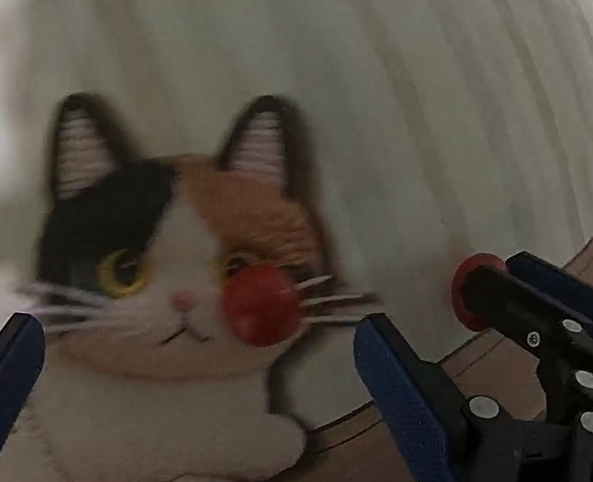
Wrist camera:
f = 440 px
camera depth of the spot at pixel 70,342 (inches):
5.4
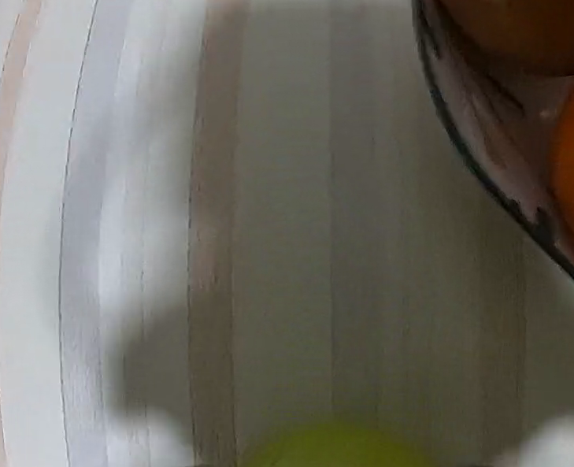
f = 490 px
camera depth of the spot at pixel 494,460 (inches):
4.5
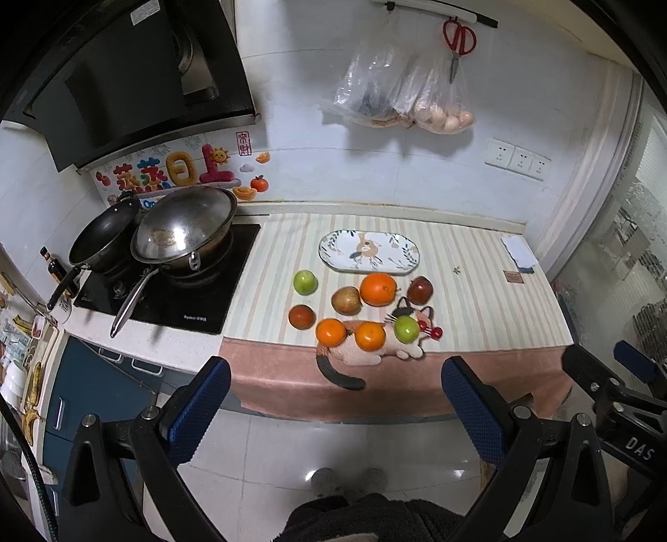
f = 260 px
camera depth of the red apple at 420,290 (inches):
23.0
